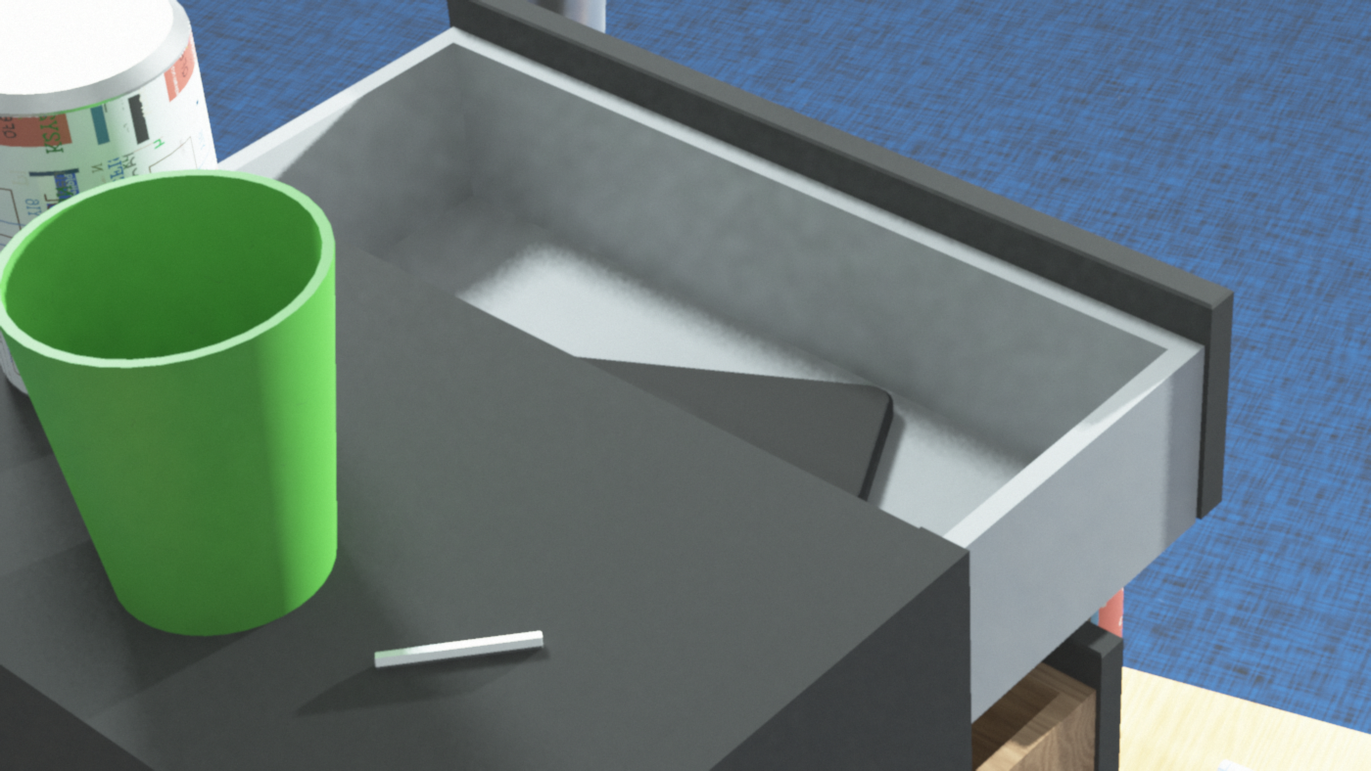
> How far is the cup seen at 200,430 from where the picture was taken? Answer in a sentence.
The cup seen at 200,430 sits 72.5 centimetres from the camera.
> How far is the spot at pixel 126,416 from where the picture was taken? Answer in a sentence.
The spot at pixel 126,416 sits 72.0 centimetres from the camera.
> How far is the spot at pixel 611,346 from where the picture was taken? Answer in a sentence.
The spot at pixel 611,346 sits 104.2 centimetres from the camera.
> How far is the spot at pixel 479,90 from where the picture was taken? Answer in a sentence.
The spot at pixel 479,90 sits 109.0 centimetres from the camera.
